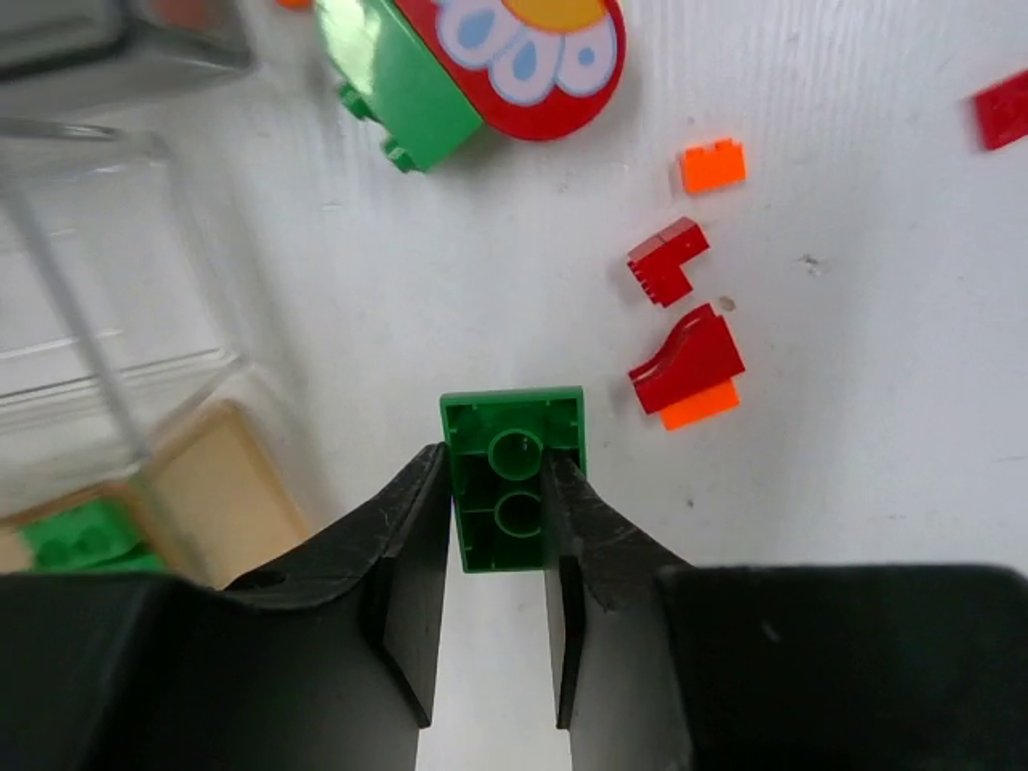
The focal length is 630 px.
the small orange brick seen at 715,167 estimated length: 1.7 centimeters
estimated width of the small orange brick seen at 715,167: 1.1 centimeters
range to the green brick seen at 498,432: 14.3 centimeters
